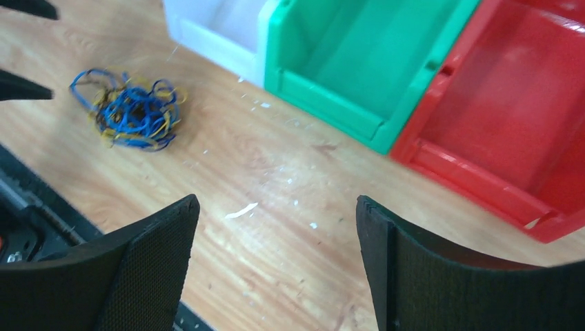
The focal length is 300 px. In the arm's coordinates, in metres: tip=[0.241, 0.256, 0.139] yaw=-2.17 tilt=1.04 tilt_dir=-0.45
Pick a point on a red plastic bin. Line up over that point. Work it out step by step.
Red plastic bin: pixel (492, 137)
Going straight down, the gripper lands at: (318, 206)
Offset right in the image ~ 0.144 m
Offset up in the image ~ 0.055 m
Image right, in the arm's axes = (cos(yaw), sin(yaw)) = (cos(-2.17), sin(-2.17)) = (-0.564, -0.826)
Image up, in the arm's axes = (-sin(yaw), cos(yaw)) = (0.826, -0.564)
Move = offset right * image right + offset up * image up = 0.144 * (-0.564, -0.826) + 0.055 * (0.826, -0.564) = (-0.036, -0.150) m
New position = tip + move = (0.241, 0.256) + (-0.036, -0.150) = (0.205, 0.106) m
Distance to move = sqrt((-0.036)**2 + (-0.150)**2) = 0.154 m
Lined up before the move (within 0.02 m)? 0.154 >= 0.02, so no
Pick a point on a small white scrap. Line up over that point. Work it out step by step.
Small white scrap: pixel (234, 215)
Going straight down, the gripper lands at: (318, 206)
Offset right in the image ~ -0.083 m
Offset up in the image ~ -0.010 m
Image right, in the arm's axes = (cos(yaw), sin(yaw)) = (cos(-2.17), sin(-2.17)) = (-0.564, -0.826)
Image up, in the arm's axes = (-sin(yaw), cos(yaw)) = (0.826, -0.564)
Move = offset right * image right + offset up * image up = -0.083 * (-0.564, -0.826) + (-0.010) * (0.826, -0.564) = (0.039, 0.074) m
New position = tip + move = (0.241, 0.256) + (0.039, 0.074) = (0.280, 0.330) m
Distance to move = sqrt(0.039**2 + 0.074**2) = 0.084 m
Lined up before the move (within 0.02 m)? 0.084 >= 0.02, so no
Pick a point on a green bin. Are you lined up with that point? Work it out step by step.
Green bin: pixel (356, 51)
Going straight down, the gripper lands at: (318, 206)
Offset right in the image ~ 0.039 m
Offset up in the image ~ 0.144 m
Image right, in the arm's axes = (cos(yaw), sin(yaw)) = (cos(-2.17), sin(-2.17)) = (-0.564, -0.826)
Image up, in the arm's axes = (-sin(yaw), cos(yaw)) = (0.826, -0.564)
Move = offset right * image right + offset up * image up = 0.039 * (-0.564, -0.826) + 0.144 * (0.826, -0.564) = (0.097, -0.113) m
New position = tip + move = (0.241, 0.256) + (0.097, -0.113) = (0.338, 0.143) m
Distance to move = sqrt(0.097**2 + (-0.113)**2) = 0.149 m
Lined up (within 0.02 m)? 0.149 >= 0.02, so no
